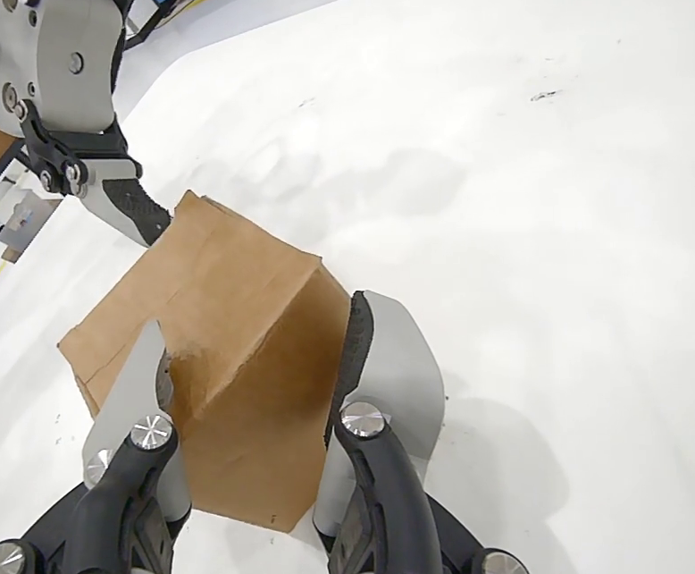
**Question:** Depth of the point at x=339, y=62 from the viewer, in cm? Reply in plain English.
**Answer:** The point at x=339, y=62 is at a depth of 34 cm.

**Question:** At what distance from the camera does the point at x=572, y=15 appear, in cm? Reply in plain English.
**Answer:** The depth of the point at x=572, y=15 is 25 cm.

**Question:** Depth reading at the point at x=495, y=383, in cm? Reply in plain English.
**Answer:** In camera coordinates, the point at x=495, y=383 has a depth of 16 cm.

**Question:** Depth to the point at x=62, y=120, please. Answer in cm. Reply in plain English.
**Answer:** The range from the camera to the point at x=62, y=120 is 17 cm.

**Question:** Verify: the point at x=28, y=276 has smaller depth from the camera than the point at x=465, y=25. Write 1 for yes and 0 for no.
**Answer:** 0

